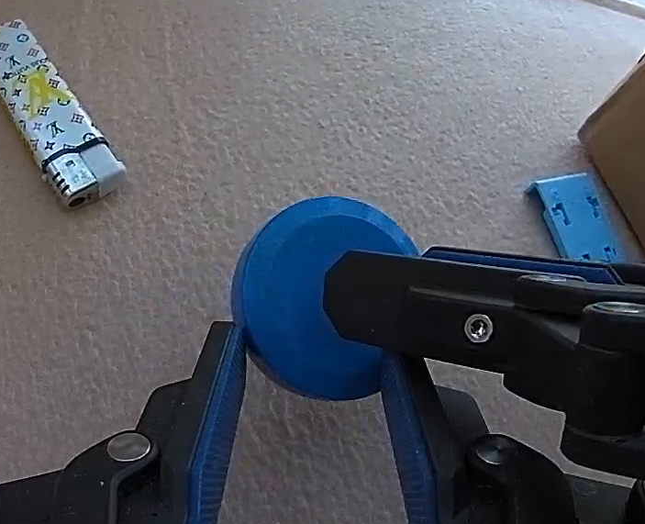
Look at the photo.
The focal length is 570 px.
The distance between the camera and the spot at (115,518) comes out to 0.067 m.
Of the spot at (257,136) and the spot at (490,155), the one in front from the camera's view is the spot at (257,136).
From the lens, the spot at (112,473) is about 0.075 m away.
When the spot at (311,187) and the spot at (420,478) are compared by camera distance, the farther is the spot at (311,187).
